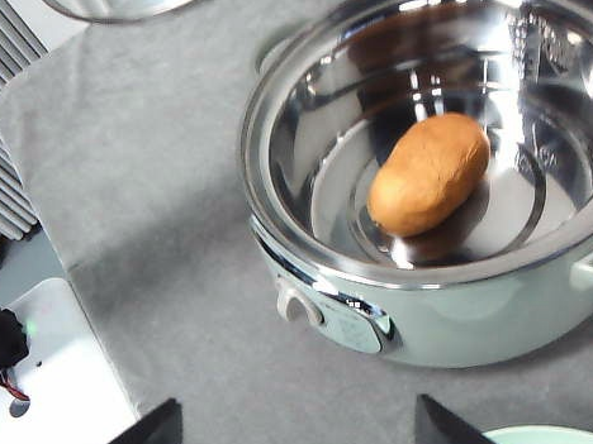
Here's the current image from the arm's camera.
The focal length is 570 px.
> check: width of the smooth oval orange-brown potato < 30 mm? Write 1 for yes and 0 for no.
0
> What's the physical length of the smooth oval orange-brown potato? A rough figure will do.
89 mm
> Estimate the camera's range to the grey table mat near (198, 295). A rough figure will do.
483 mm
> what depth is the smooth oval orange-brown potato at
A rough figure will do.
353 mm
